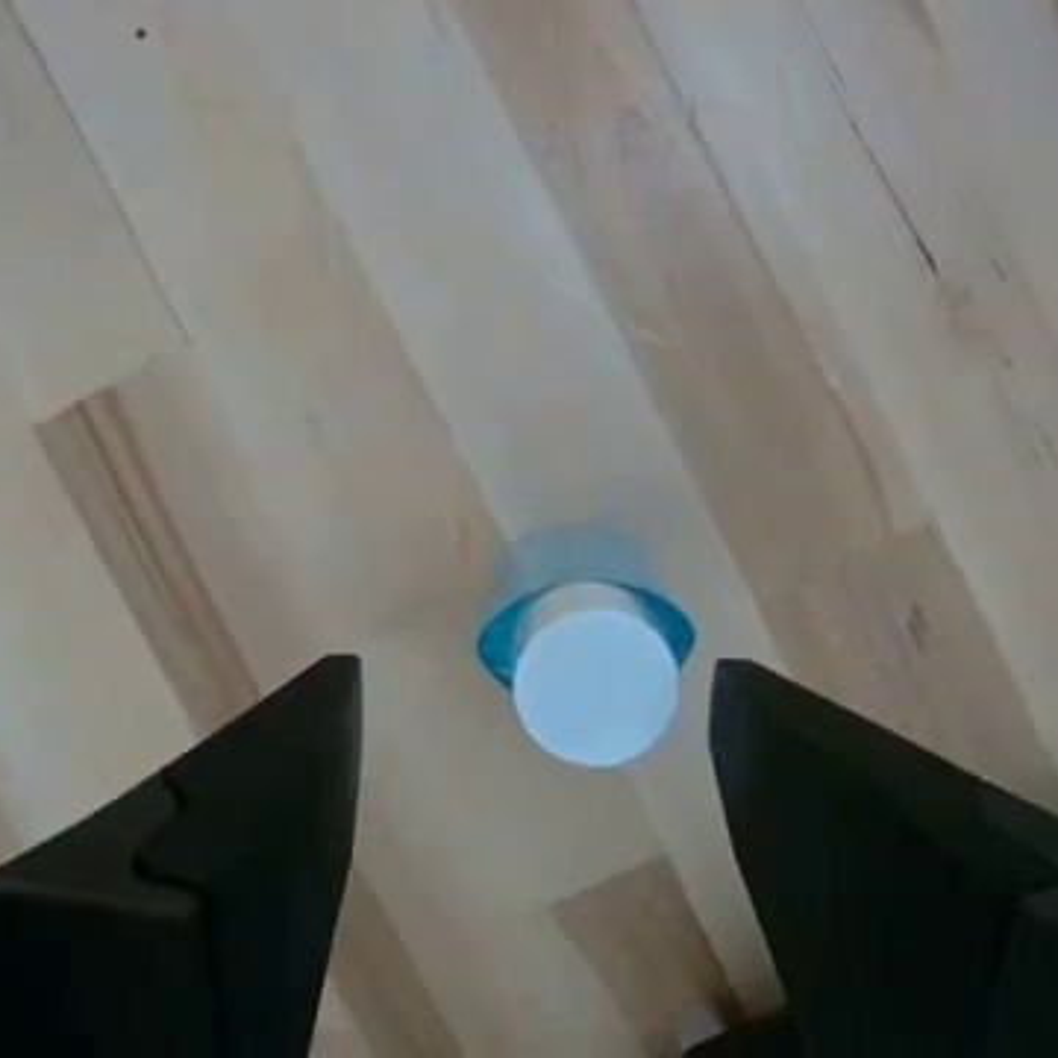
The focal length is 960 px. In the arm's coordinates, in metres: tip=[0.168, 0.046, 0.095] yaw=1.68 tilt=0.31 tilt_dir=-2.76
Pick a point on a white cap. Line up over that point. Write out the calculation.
White cap: pixel (595, 683)
Going straight down, the gripper lands at: (537, 656)
Offset right in the image ≈ 0.008 m
Offset up in the image ≈ -0.003 m
Image right, in the arm's axes = (cos(yaw), sin(yaw)) = (cos(1.68), sin(1.68)) = (-0.109, 0.994)
Image up, in the arm's axes = (-sin(yaw), cos(yaw)) = (-0.994, -0.109)
Move = offset right × image right + offset up × image up = 0.008 × (-0.109, 0.994) + (-0.003) × (-0.994, -0.109) = (0.002, 0.008) m
Target = tip + move = (0.168, 0.046) + (0.002, 0.008) = (0.170, 0.054) m
Distance to move = √(0.002² + 0.008²) = 0.008 m
Lined up to begin with (within 0.02 m)? 0.008 < 0.02, so yes
